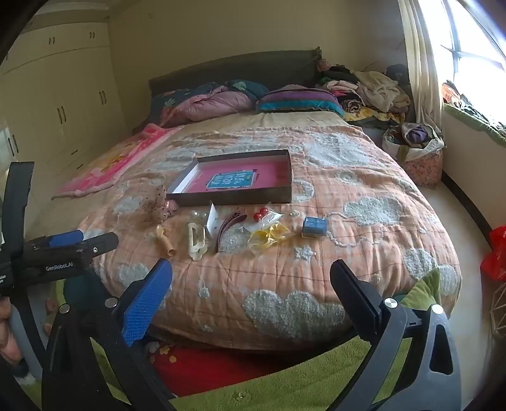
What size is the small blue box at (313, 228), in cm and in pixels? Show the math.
Real size ~ 3.6 cm
Endpoints: (313, 238), (315, 217)
Size in pixels = sqrt((315 - 313)**2 + (238 - 217)**2) = 21 px
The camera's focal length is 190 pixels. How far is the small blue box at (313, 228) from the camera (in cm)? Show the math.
Depth = focal length * real size / size in pixels = 190 * 3.6 / 21 = 32.6 cm
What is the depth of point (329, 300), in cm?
24.3
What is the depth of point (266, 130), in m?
0.883
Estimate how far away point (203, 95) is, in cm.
135.3
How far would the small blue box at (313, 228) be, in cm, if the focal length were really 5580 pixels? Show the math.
Depth = focal length * real size / size in pixels = 5580 * 3.6 / 21 = 956.6 cm
